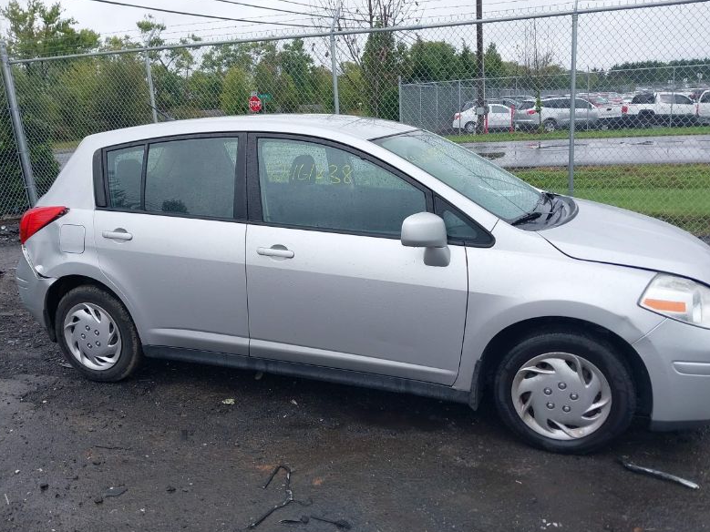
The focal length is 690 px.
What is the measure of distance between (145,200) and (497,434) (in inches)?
102

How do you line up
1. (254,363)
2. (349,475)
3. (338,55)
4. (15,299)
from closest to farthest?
(349,475) < (254,363) < (15,299) < (338,55)

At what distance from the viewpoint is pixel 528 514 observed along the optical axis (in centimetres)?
313

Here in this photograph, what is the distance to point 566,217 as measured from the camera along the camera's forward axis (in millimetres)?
4070

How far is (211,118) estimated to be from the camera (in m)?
4.57

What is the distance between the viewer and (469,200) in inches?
146

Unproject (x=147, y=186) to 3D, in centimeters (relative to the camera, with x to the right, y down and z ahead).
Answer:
(-134, -51, 442)

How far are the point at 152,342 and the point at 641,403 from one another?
9.63ft

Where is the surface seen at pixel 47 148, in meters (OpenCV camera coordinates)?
(-4.76, -1.83, 10.59)

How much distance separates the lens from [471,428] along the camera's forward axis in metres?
3.93

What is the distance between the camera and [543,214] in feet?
13.4

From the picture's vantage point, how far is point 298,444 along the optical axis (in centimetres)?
385

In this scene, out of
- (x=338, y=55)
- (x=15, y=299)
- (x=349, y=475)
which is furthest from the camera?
(x=338, y=55)

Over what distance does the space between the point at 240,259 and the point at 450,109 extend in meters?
7.10

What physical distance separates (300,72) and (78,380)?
5250 millimetres

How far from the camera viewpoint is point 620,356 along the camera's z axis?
11.2 feet

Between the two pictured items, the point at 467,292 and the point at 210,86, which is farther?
the point at 210,86

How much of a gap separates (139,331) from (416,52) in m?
5.89

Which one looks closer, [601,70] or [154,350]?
[154,350]

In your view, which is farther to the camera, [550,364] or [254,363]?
[254,363]

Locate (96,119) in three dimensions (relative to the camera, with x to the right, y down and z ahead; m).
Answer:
(-3.96, -2.24, 10.46)

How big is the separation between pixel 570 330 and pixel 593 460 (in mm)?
690

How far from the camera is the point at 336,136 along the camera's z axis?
158 inches
